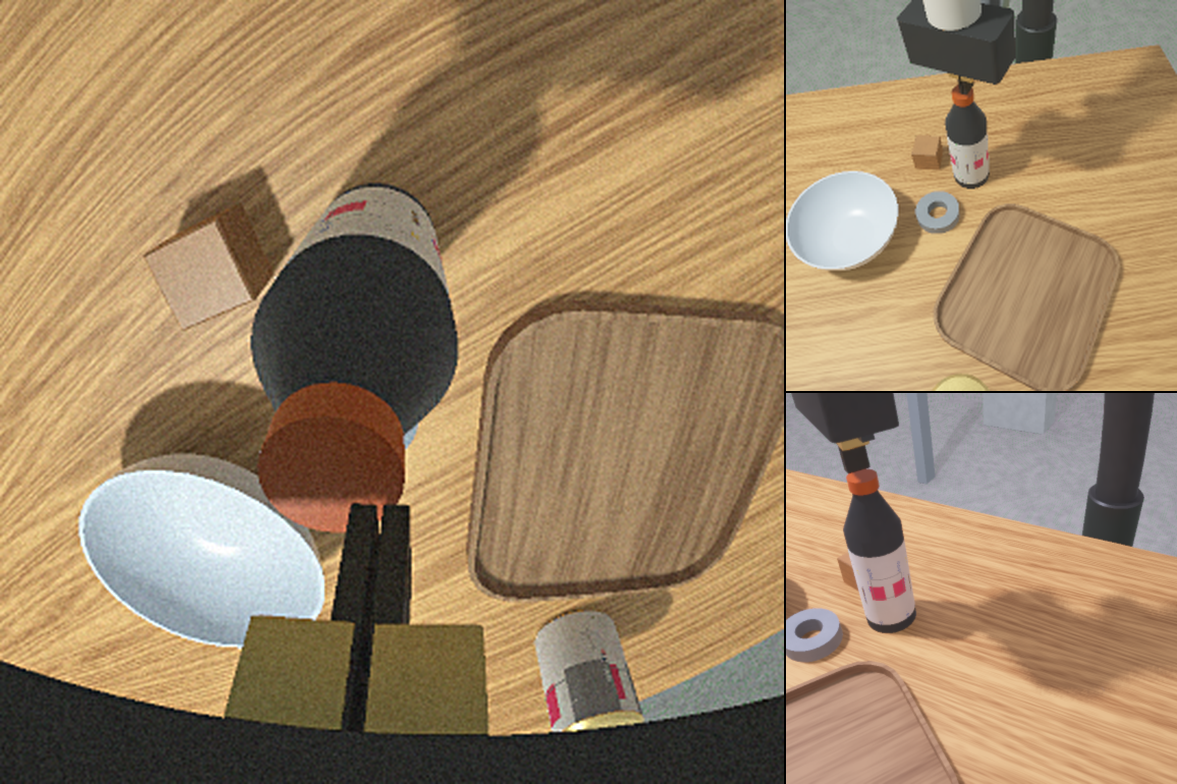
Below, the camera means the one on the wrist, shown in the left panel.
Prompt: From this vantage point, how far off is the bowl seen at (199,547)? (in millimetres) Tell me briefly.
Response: The depth is 383 mm.

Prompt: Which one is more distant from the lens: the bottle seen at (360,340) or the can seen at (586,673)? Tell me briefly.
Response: Probably the can.

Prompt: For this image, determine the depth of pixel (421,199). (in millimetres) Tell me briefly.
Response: About 263 mm from the camera.

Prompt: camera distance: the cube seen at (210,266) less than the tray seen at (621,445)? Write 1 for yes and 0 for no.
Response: 1

